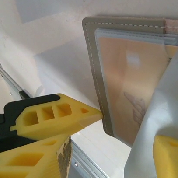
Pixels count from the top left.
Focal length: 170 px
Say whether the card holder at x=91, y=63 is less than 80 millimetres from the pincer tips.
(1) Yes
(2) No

1

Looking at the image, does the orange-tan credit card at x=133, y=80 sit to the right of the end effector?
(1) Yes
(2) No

1

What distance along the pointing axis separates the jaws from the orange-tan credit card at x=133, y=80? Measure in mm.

28 millimetres

